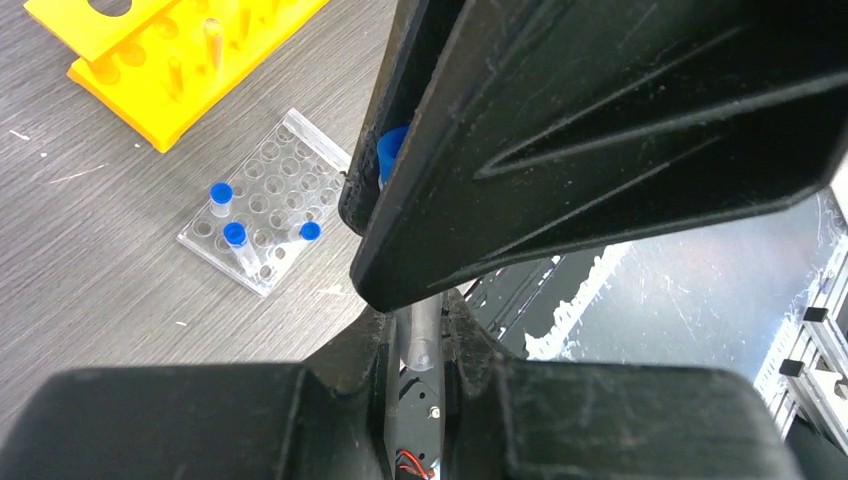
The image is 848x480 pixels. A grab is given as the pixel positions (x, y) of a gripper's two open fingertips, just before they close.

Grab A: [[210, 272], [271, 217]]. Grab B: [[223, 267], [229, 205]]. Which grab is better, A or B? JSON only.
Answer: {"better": "A", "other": "blocked"}

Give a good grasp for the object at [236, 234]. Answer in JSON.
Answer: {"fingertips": [[198, 250], [263, 218]]}

